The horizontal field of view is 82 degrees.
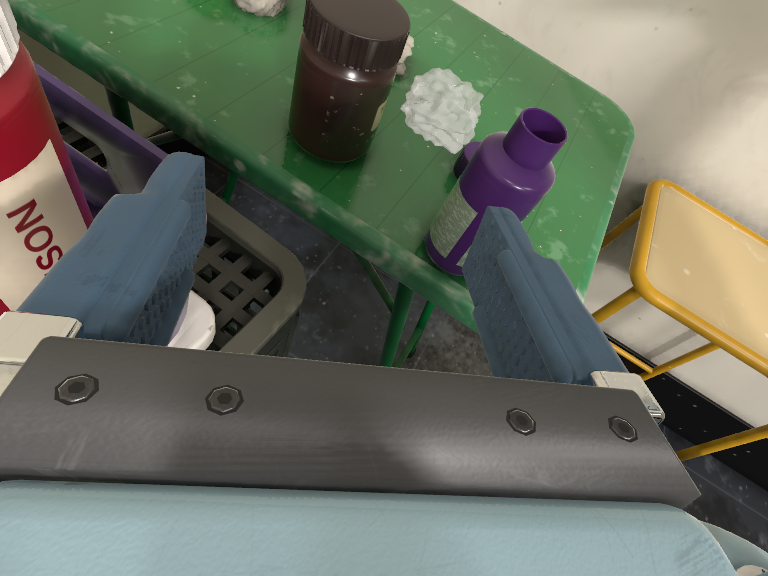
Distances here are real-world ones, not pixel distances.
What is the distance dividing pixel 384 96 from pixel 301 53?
2.44 inches

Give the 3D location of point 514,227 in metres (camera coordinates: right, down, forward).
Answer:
(0.041, -0.019, 0.141)

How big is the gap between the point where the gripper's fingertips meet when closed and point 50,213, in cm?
10.3

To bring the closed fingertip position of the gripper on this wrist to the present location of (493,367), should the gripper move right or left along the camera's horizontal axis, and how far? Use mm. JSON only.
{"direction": "right", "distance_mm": 43}

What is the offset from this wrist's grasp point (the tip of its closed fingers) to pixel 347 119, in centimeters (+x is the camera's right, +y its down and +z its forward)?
(-1.3, -9.5, 16.3)

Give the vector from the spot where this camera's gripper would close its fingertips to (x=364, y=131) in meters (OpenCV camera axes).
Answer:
(-0.002, -0.093, 0.180)

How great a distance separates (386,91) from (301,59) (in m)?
0.061

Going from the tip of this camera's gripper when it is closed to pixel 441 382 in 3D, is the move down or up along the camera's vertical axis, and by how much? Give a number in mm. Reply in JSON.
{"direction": "down", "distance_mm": 38}

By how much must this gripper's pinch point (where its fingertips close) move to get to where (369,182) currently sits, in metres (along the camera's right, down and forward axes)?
(0.001, -0.060, 0.203)

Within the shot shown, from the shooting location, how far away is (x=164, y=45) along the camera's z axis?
1.199 feet

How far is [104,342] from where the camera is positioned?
0.205ft

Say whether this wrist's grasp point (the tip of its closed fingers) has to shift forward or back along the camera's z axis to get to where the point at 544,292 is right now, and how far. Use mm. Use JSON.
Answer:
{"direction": "back", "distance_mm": 35}

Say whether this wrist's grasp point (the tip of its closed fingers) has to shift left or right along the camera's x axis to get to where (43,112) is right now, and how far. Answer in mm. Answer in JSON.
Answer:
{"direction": "left", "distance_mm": 93}

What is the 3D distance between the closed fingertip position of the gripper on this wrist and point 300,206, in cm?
19.7

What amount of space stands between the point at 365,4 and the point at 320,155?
4.13 inches

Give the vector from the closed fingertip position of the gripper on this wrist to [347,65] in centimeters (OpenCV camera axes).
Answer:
(-1.1, -11.7, 13.0)

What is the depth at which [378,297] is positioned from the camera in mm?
1025

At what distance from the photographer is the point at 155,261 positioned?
3.70 inches

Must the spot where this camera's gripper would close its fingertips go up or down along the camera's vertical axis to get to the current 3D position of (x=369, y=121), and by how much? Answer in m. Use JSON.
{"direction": "up", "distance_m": 0.098}

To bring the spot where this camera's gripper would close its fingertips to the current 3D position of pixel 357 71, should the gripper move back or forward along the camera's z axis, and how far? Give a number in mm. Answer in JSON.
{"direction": "forward", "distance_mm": 137}
